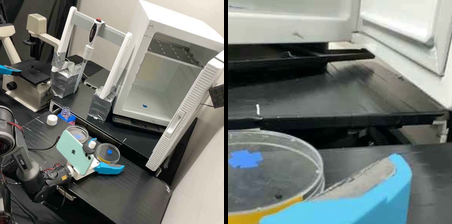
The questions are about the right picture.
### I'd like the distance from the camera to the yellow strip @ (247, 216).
15.7 centimeters.

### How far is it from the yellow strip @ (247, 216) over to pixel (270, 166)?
4.3 centimeters.

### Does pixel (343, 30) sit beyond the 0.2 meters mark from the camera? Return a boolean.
True

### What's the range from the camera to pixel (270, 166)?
19.7 centimeters.

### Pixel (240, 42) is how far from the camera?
41.3 centimeters.

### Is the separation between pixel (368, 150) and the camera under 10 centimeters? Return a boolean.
False

